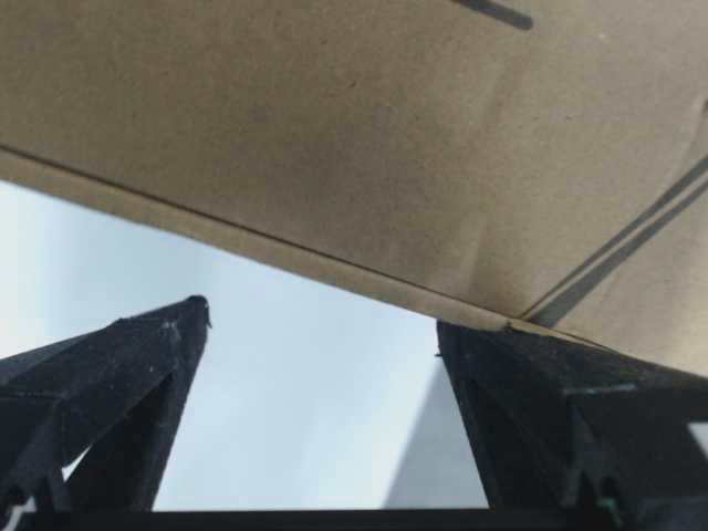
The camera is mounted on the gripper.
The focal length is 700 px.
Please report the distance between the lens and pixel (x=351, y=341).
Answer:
Roughly 236 millimeters from the viewpoint.
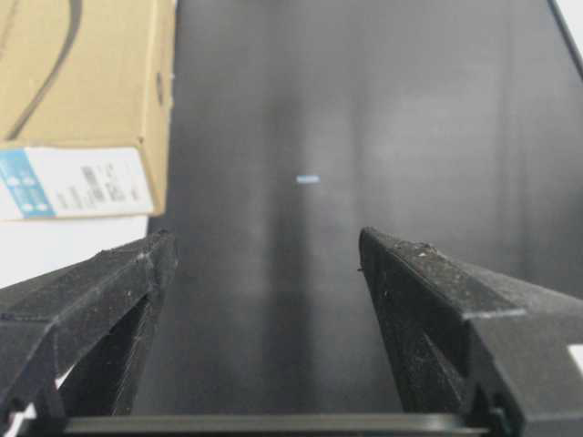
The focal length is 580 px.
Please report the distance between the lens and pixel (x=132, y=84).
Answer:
Roughly 360 millimeters from the viewpoint.
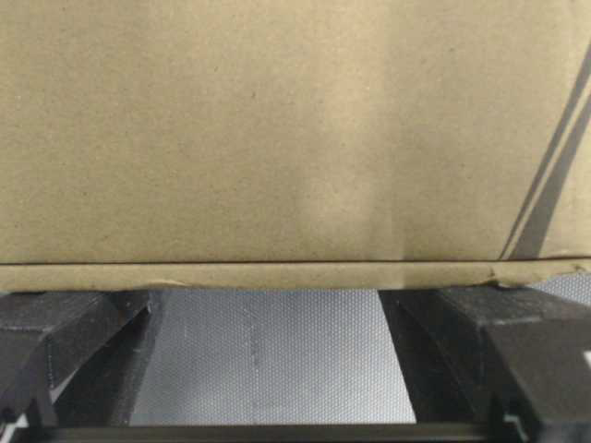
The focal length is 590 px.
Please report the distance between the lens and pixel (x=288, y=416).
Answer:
Roughly 163 millimeters from the viewpoint.
